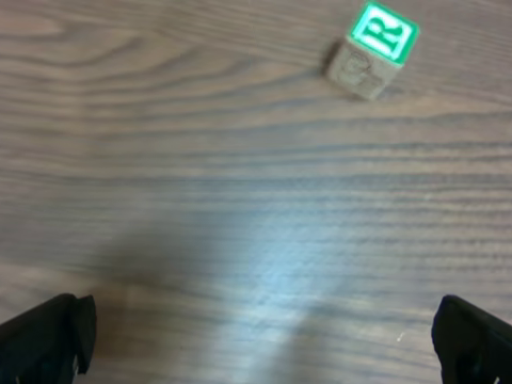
### Am I to the right of the wooden cube at (x=374, y=48), meaning I should slide left?
No.

### From the gripper's perspective, how far above or below its aim is the wooden cube at (x=374, y=48) (millimeters)?
62 millimeters up.

### if the hand moves 210 millimeters straight ahead, does it still fall short of the wooden cube at (x=374, y=48)
No.

